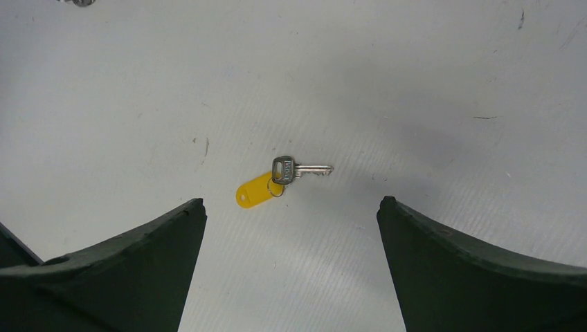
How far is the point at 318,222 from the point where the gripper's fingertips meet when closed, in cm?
10.6

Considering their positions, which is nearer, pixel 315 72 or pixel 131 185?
pixel 315 72

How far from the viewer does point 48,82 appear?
374 mm

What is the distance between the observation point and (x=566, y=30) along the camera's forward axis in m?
0.193

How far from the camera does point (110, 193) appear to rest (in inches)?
13.14

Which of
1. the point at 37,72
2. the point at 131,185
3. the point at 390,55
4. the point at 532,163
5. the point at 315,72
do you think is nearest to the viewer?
the point at 532,163

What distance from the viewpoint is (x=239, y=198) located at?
27.4 centimetres

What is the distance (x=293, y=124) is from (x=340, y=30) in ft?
0.281

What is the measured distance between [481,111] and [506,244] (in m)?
0.094

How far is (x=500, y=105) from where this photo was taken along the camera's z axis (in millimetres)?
205

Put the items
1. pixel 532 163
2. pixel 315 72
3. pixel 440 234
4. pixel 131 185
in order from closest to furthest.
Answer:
pixel 440 234, pixel 532 163, pixel 315 72, pixel 131 185

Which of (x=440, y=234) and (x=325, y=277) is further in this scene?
(x=325, y=277)

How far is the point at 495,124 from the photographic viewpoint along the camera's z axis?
20.6 centimetres

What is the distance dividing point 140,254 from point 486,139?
0.222m

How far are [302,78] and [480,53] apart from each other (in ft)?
0.438

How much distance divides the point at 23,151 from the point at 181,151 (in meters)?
0.261

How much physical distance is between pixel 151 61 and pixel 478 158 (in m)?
0.318

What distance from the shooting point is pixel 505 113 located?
204 mm

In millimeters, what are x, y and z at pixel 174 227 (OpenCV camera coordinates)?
(-44, 22, 110)

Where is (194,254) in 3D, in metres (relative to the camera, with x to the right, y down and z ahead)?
(-0.044, 0.038, 0.133)

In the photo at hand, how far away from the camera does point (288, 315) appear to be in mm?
259

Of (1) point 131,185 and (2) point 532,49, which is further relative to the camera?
(1) point 131,185

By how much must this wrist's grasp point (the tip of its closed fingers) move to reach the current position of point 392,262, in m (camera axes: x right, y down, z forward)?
(0.044, 0.023, -0.021)

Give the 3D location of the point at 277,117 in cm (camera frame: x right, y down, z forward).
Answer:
(-1.4, -4.5, 26.3)

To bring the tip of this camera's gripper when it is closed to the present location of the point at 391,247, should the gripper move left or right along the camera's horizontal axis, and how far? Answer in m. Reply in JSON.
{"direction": "right", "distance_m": 0.044}

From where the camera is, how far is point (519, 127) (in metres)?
0.201

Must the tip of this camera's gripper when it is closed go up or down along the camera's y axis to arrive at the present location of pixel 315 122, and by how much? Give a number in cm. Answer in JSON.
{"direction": "up", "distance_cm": 5.6}
